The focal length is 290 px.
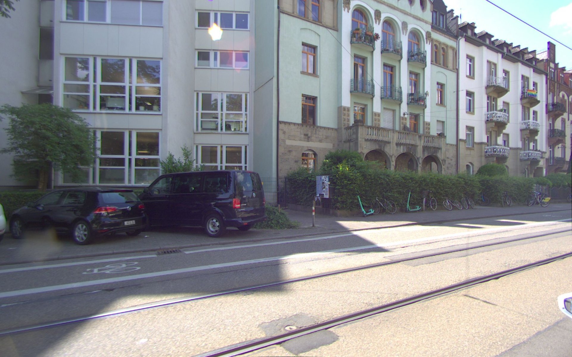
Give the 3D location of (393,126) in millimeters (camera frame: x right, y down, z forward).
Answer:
(8648, -4265, 23945)

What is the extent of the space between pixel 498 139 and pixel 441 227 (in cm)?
3036

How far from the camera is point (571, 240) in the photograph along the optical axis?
305 inches

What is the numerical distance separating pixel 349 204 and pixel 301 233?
5.23 meters

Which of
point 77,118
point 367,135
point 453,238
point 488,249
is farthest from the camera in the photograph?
point 367,135

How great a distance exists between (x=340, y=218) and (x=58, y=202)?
9468 mm

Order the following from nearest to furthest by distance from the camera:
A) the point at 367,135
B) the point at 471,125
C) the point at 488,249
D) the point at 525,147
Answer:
1. the point at 488,249
2. the point at 367,135
3. the point at 471,125
4. the point at 525,147

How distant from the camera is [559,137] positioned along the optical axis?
40.1 meters

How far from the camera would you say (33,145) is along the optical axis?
11.7 m

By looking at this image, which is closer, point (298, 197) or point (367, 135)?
point (298, 197)

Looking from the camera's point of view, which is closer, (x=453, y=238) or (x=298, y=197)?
(x=453, y=238)

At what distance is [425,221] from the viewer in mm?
12408

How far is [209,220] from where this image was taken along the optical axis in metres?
8.74

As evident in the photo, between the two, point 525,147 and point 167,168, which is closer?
point 167,168

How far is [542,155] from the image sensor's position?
39316 millimetres

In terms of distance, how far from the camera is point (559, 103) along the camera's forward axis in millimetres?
42467

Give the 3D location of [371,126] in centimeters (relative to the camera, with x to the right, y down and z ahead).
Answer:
(580, -357, 2031)

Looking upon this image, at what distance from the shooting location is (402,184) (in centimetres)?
1594

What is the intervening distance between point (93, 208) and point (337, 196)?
9.46 metres

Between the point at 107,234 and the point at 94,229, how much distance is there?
1472mm

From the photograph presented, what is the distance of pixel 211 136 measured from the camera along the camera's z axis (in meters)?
21.2

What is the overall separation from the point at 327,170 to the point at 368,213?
109 inches

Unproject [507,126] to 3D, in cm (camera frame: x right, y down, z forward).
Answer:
(2596, -611, 3465)
